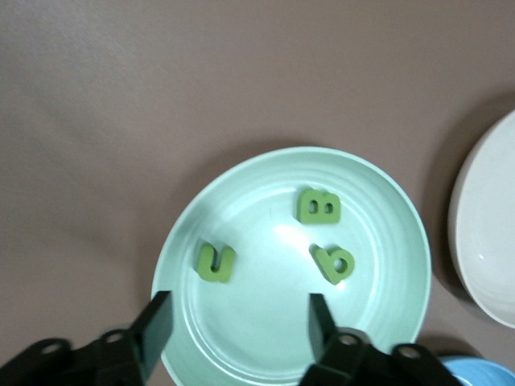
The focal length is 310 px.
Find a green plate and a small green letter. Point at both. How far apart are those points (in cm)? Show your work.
Green plate: pixel (240, 333), depth: about 22.3 cm
Small green letter: pixel (317, 207), depth: about 22.1 cm
Gap across the image: about 10.6 cm
Depth gap = 22.3 - 22.1 = 0.2 cm
Distance = sqrt(gap across the image^2 + depth gap^2) = sqrt(10.6^2 + 0.2^2) = 10.6 cm
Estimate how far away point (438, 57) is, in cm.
24.4
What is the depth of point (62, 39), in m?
0.183
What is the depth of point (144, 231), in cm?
20.6
